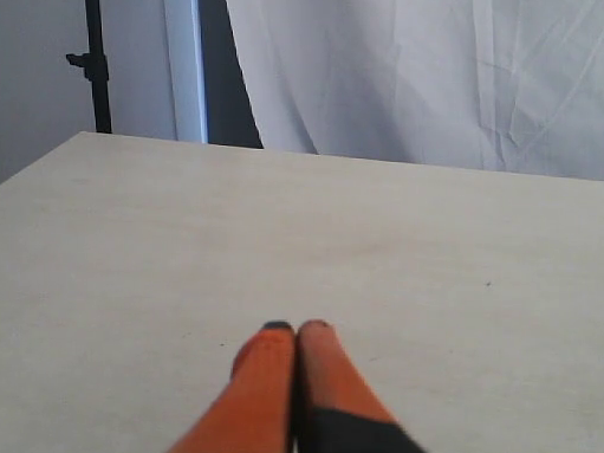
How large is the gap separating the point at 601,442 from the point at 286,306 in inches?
8.41

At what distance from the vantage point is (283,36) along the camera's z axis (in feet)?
2.564

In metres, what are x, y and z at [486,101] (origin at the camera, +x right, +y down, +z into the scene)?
(0.239, -0.163, 0.759)

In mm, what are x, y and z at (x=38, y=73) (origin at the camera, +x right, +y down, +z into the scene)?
(-442, -256, 968)

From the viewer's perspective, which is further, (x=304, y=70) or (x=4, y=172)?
(x=4, y=172)

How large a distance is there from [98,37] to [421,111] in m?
0.436

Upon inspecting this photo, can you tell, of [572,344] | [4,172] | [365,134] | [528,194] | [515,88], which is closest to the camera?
[572,344]

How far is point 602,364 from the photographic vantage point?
39.6 cm

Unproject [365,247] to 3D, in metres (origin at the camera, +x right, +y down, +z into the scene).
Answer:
(0.056, 0.019, 0.511)

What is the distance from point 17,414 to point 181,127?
74.8 cm

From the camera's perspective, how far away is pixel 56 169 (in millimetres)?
635

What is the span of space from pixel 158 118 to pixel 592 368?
32.34 inches

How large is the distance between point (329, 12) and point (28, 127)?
1.974 feet

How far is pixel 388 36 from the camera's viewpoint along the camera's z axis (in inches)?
28.95

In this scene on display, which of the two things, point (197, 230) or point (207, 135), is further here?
point (207, 135)

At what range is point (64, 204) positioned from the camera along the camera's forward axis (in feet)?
1.851

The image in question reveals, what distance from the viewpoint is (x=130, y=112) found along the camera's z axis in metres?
0.984

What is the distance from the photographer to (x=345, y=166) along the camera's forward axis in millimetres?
663

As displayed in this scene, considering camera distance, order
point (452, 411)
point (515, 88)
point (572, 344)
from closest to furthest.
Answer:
point (452, 411), point (572, 344), point (515, 88)

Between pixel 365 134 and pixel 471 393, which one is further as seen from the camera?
pixel 365 134

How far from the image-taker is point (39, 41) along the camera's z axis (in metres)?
0.937

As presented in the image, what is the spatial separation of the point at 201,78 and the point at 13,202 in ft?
1.579

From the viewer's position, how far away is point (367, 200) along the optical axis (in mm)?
589
